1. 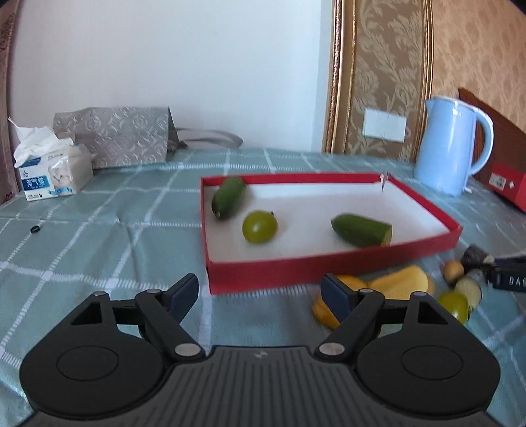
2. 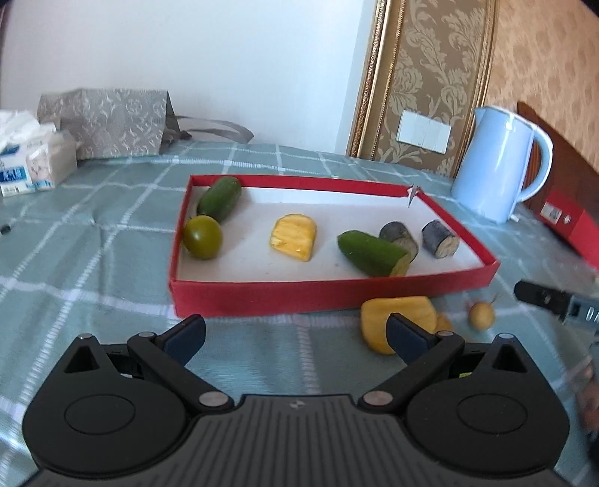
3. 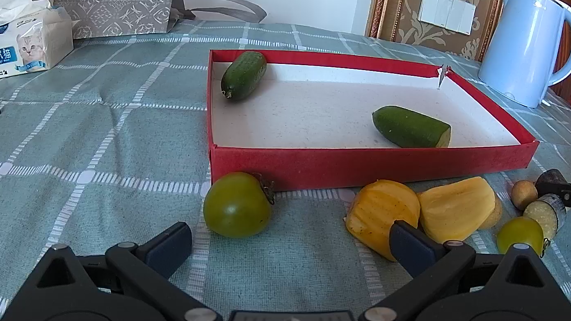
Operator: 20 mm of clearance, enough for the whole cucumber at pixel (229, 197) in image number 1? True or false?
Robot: False
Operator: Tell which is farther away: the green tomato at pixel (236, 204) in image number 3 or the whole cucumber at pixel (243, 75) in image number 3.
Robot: That's the whole cucumber.
